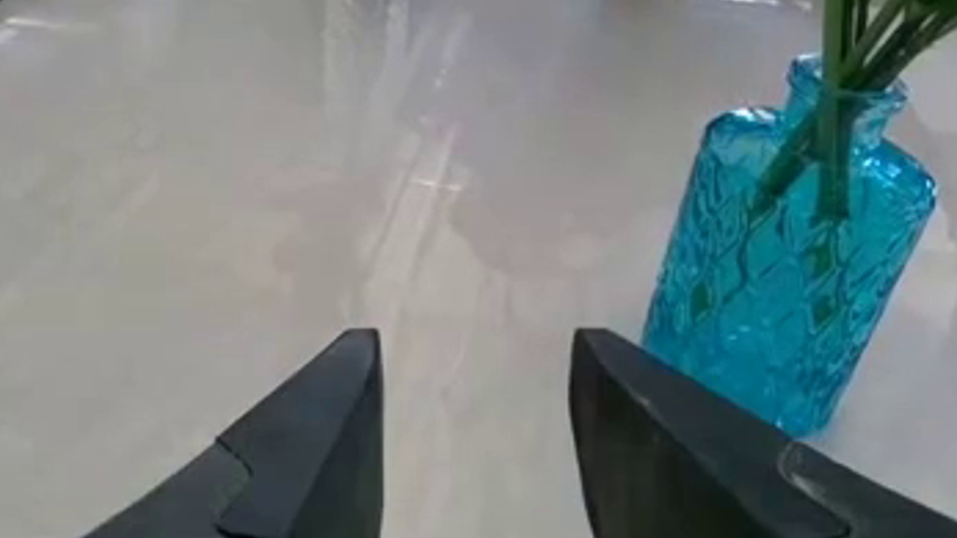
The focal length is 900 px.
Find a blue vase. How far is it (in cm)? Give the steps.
Pixel: (792, 238)
Edge pixels: (689, 182), (895, 283)
Apparent size = sqrt((895 - 689)^2 + (283 - 182)^2) = 229 px
Actual size: about 6.3 cm
Depth = focal length * actual size / apparent size = 900 * 6.3 / 229 = 24.8 cm
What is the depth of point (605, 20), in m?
0.562
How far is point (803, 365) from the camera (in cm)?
26.0
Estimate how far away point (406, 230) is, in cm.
35.8
